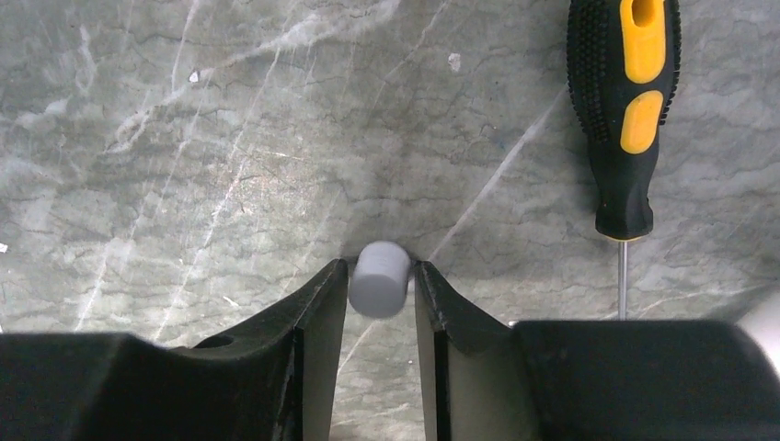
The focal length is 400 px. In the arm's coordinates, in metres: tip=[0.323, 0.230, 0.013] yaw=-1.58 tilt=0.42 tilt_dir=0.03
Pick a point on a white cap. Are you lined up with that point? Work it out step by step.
White cap: pixel (380, 277)
Going straight down, the gripper lands at: (381, 268)
Error right in the image ≈ 0.001 m
Error up in the image ≈ 0.006 m (measured in the arm's xy plane; from this camera angle, the point appears below the landing spot)
Image right, in the arm's axes = (cos(yaw), sin(yaw)) = (cos(-1.58), sin(-1.58)) = (-0.009, -1.000)
Image up, in the arm's axes = (-sin(yaw), cos(yaw)) = (1.000, -0.009)
Move = error right × image right + error up × image up = 0.001 × (-0.009, -1.000) + 0.006 × (1.000, -0.009) = (0.006, -0.001) m
New position = tip + move = (0.323, 0.230) + (0.006, -0.001) = (0.329, 0.229) m
Length of the move = √(0.006² + (-0.001)²) = 0.006 m
Lined up (within 0.02 m)? 0.006 < 0.02, so yes
